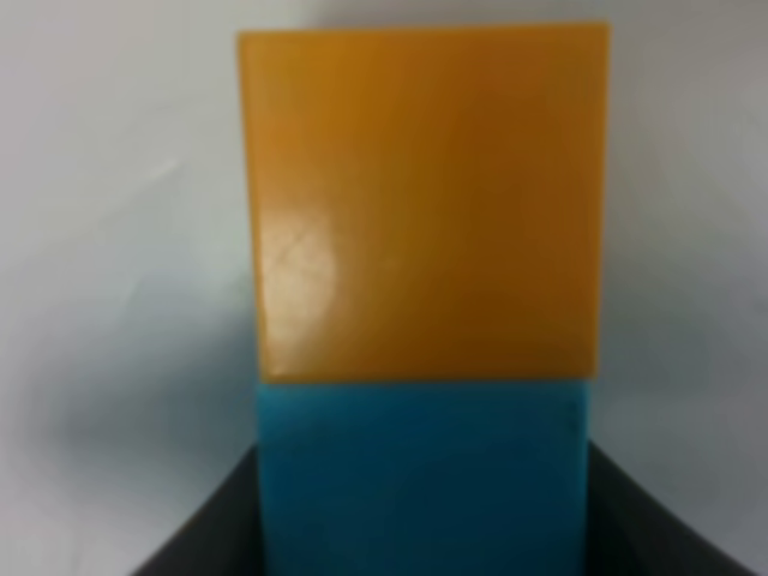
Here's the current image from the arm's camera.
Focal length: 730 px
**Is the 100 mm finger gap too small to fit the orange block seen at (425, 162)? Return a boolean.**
false

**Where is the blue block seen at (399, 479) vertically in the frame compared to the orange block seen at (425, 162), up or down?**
down

